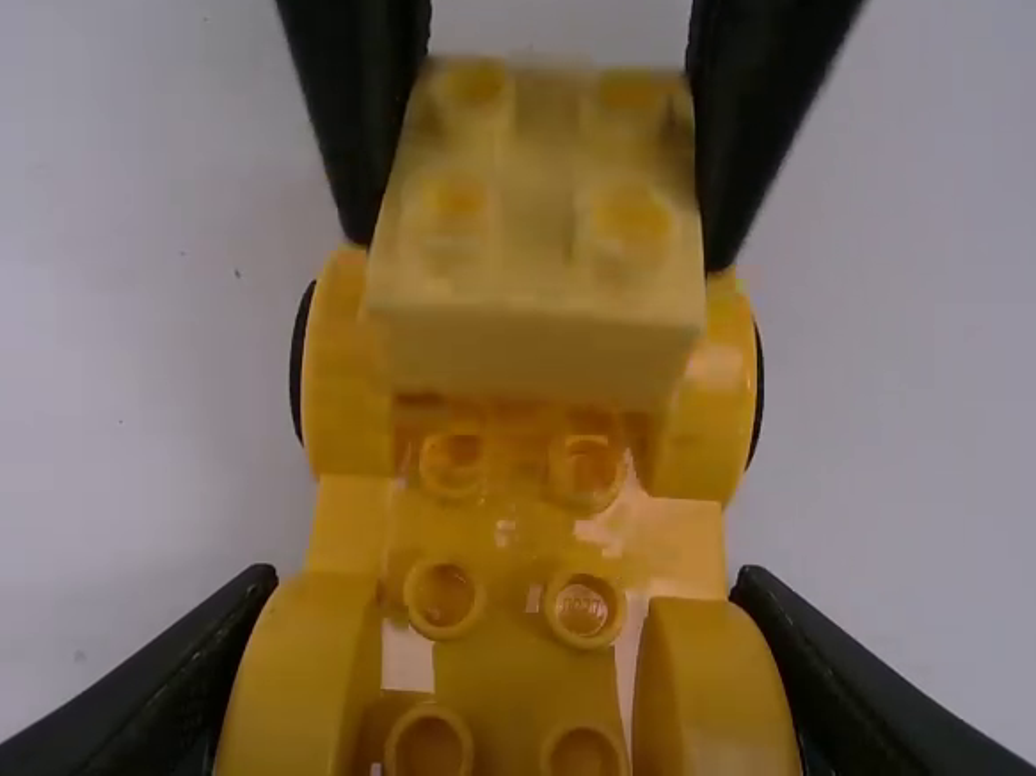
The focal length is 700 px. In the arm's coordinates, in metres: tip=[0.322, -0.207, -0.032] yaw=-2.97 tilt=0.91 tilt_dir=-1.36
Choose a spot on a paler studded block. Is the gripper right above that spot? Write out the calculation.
Paler studded block: at (535, 219)
Going straight down, the gripper lands at: (500, 612)
Gap right in the picture ≈ 0.007 m
Gap up in the picture ≈ 0.033 m
Picture right, in the arm's axes = (cos(yaw), sin(yaw)) = (cos(-2.97), sin(-2.97)) = (-0.985, -0.171)
Picture up, in the arm's axes = (-sin(yaw), cos(yaw)) = (0.171, -0.985)
Move = gap right · picture right + gap up · picture up = 0.007 · (-0.985, -0.171) + 0.033 · (0.171, -0.985) = (-0.001, -0.034) m
Target = tip + move = (0.322, -0.207) + (-0.001, -0.034) = (0.321, -0.241) m
Distance to move = √((-0.001)² + (-0.034)²) = 0.034 m
Lined up (within 0.02 m)? 0.034 ≥ 0.02, so no
